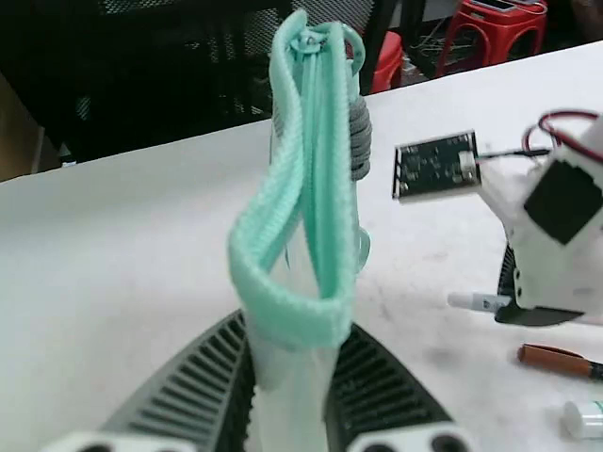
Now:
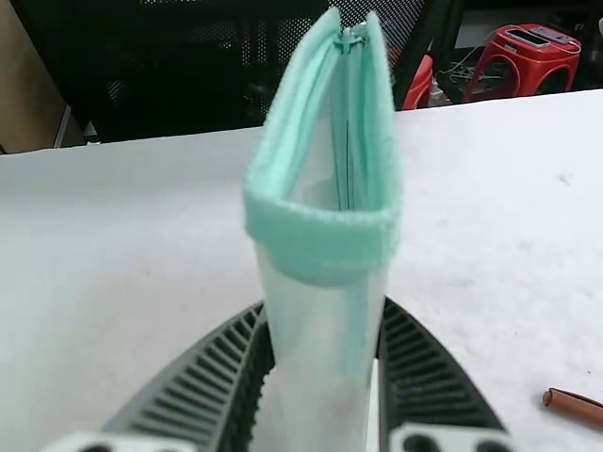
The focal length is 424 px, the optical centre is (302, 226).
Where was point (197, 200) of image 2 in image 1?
[177, 206]
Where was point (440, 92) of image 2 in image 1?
[413, 68]
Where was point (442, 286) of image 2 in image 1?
[417, 261]
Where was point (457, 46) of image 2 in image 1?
[425, 19]
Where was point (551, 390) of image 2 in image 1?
[525, 346]
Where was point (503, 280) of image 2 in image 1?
[475, 248]
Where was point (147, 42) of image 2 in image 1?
[110, 56]
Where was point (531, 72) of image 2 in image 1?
[500, 37]
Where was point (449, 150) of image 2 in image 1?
[417, 128]
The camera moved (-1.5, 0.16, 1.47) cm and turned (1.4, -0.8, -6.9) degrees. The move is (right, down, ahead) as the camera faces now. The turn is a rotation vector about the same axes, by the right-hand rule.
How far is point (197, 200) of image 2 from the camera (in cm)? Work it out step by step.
In image 1: (177, 206)
Lens distortion: small
Corrected for the turn = (177, 206) rotated by (-1.4, 0.8, 6.9) degrees = (186, 202)
Shift in x = 186 − 197 = -11 px
Pixels from centre = 186 − 302 = -116 px
Depth = (focal length × move right − pixels from centre × move ahead) / shift = (424 × (-1.5) − (-116) × 1.47) / (-11) = (-636 − (-170.52)) / (-11) = -465.48 / (-11) = 42.3 cm
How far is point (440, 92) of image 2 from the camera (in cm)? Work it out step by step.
In image 1: (413, 68)
Lens distortion: small
Corrected for the turn = (413, 68) rotated by (-1.4, 0.8, 6.9) degrees = (436, 94)
Shift in x = 436 − 440 = -4 px, too small to triangulate
Depth ≈ 209.5 cm
